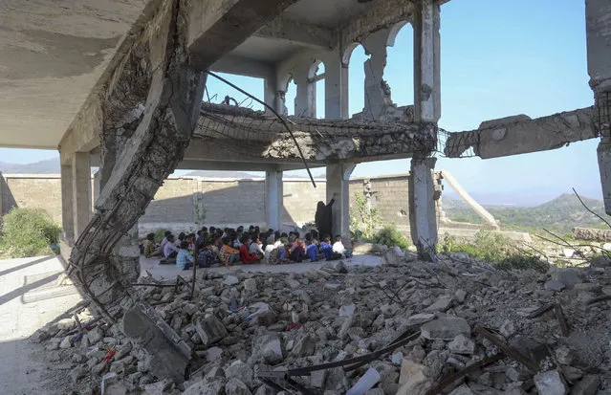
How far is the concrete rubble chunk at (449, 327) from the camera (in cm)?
300.4
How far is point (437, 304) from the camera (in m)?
3.807
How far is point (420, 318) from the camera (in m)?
3.486
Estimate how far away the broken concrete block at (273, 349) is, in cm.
357.4
